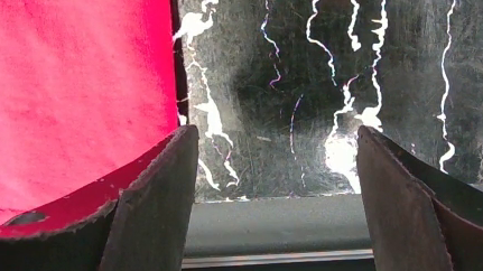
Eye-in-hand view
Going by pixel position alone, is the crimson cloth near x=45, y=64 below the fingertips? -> No.
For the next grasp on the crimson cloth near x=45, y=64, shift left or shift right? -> Relative to the end effector, the crimson cloth near x=45, y=64 falls on the left.
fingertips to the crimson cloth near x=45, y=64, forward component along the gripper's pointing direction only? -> Depth-wise, along the approach, the crimson cloth near x=45, y=64 lies in front of the fingers by 3.6 centimeters.
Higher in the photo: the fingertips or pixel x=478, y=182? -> In the photo, the fingertips appear higher than pixel x=478, y=182.
